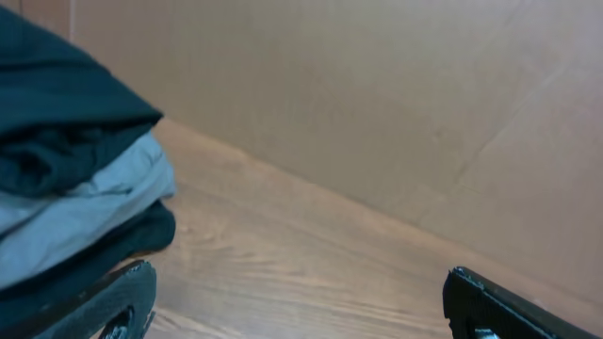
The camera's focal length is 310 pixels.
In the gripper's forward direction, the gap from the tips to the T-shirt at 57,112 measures 180 millimeters.
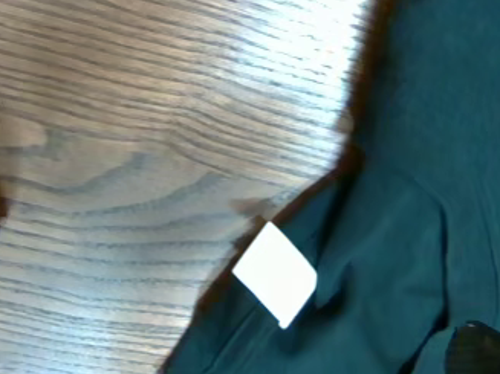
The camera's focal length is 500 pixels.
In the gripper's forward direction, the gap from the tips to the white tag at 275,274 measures 99 millimeters.
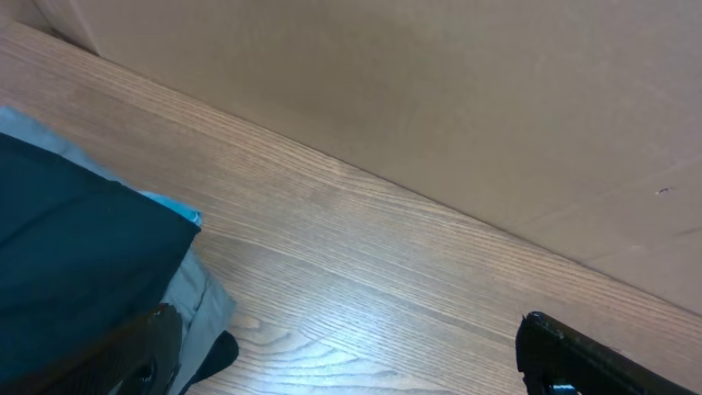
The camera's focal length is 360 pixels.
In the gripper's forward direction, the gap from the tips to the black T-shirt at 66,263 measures 155 millimeters.
